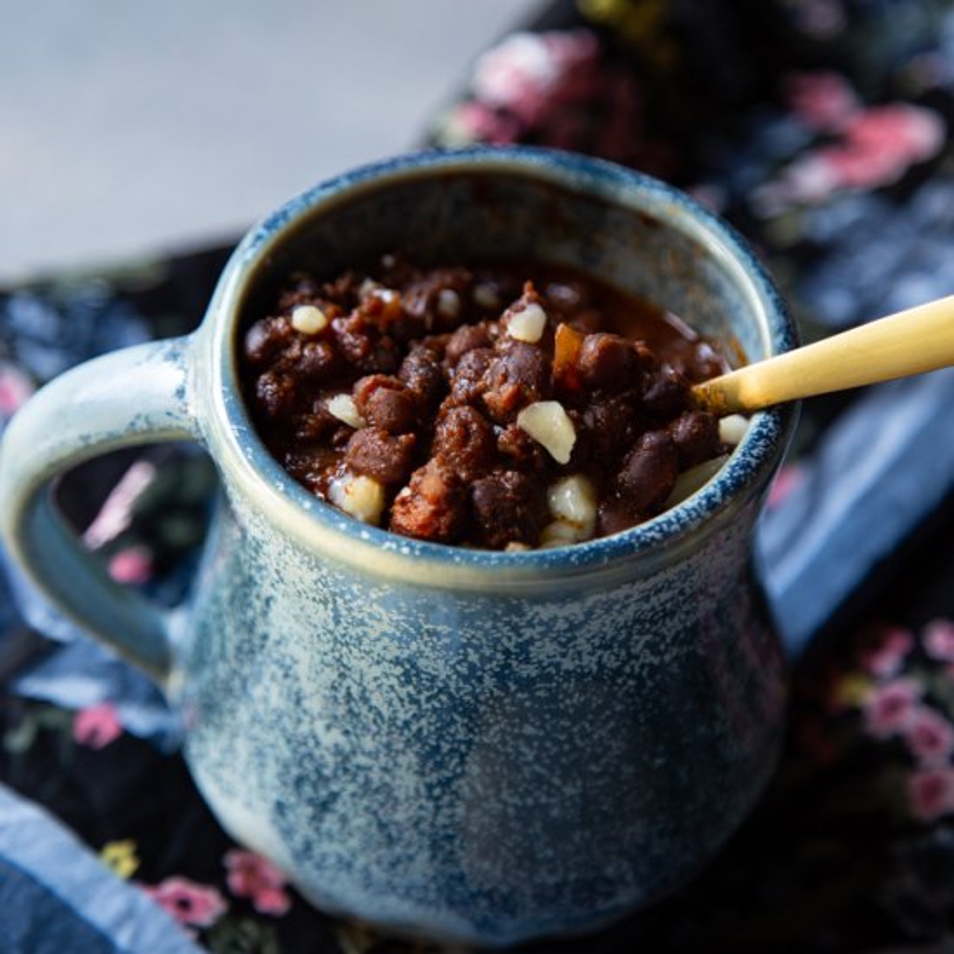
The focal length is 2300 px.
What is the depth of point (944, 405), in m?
0.48
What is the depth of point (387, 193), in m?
0.37
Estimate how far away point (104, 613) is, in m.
0.39
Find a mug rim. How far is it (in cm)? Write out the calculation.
Pixel: (457, 557)
Edges: (202, 406), (795, 344)
Span in pixels = √((795 − 202)² + (406 − 344)²) = 596 px
True span ≈ 8.7 cm
Depth = focal length × true span / span in pixels = 2300 × 8.7 / 596 = 33.6 cm
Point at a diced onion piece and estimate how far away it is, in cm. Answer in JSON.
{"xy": [575, 502], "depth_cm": 33.5}
